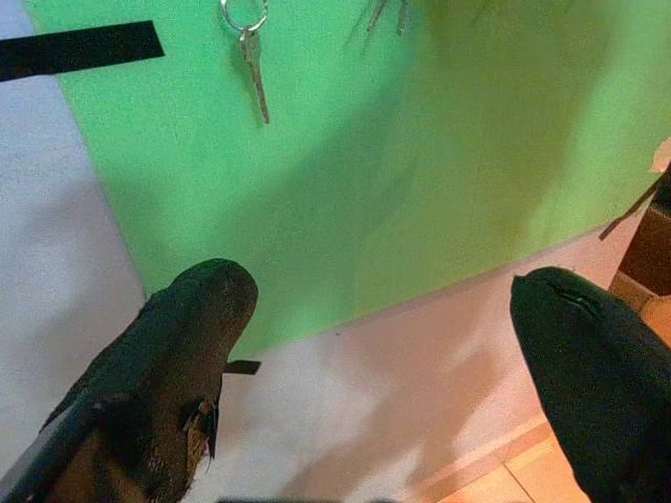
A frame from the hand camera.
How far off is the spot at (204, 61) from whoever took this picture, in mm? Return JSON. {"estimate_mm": 232}
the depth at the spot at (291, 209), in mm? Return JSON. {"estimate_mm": 311}
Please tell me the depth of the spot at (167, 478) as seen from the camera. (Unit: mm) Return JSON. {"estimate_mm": 65}
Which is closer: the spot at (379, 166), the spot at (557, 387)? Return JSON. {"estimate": "spot at (557, 387)"}
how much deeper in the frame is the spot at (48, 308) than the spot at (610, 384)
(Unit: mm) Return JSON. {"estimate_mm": 208}
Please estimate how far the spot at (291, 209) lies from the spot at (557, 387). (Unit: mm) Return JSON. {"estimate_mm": 250}
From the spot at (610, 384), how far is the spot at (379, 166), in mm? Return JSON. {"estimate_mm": 269}
